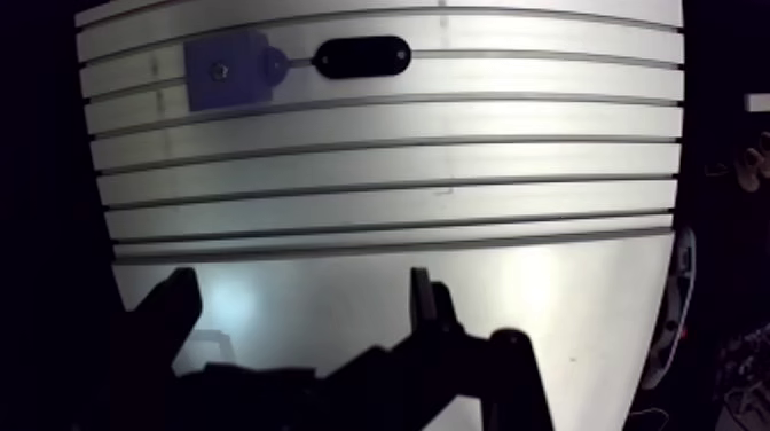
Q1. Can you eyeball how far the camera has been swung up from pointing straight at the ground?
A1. 17 deg

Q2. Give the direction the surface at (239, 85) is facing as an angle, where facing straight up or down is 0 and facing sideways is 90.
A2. 2 deg

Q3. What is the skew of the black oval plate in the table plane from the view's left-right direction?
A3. 3 deg

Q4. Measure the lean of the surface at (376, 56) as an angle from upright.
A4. 88 deg

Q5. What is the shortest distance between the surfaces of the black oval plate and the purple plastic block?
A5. 3.0 centimetres

